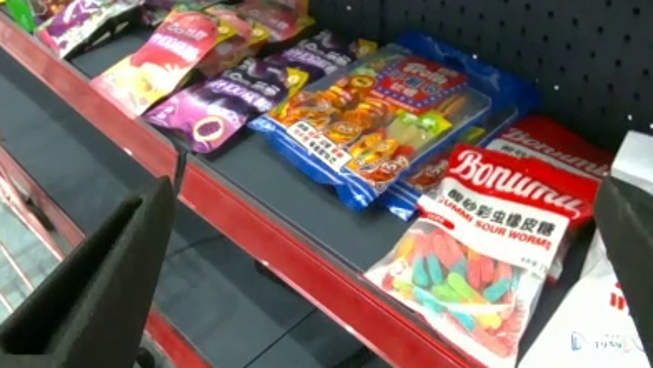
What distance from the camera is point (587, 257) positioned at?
0.40 meters

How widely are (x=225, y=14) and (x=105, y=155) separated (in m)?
0.63

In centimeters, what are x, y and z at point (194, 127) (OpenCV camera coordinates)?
(-13.3, -5.6, 57.0)

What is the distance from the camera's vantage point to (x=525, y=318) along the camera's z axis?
0.37 m

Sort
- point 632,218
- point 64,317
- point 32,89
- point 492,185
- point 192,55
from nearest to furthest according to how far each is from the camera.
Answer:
point 64,317, point 632,218, point 492,185, point 192,55, point 32,89

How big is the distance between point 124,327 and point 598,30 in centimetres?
52.4

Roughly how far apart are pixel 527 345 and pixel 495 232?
85 millimetres

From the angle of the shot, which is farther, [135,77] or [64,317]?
[135,77]

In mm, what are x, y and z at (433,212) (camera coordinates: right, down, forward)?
(87, 23, 439)

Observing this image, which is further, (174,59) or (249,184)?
(174,59)

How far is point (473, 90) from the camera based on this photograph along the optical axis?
558 millimetres

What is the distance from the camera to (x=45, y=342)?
0.283ft

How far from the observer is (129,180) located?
1173 millimetres

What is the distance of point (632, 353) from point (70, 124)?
1279 mm

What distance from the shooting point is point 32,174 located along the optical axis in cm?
121.4

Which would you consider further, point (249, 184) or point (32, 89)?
point (32, 89)

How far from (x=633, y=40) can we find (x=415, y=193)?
235 mm

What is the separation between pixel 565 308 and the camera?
37.5 centimetres

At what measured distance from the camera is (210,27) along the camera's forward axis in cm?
68.1

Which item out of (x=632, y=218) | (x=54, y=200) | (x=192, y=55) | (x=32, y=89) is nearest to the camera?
(x=632, y=218)

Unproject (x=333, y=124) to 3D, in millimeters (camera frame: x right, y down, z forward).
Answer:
(9, -56, 527)

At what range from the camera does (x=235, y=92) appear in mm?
612

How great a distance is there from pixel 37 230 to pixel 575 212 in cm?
102.5
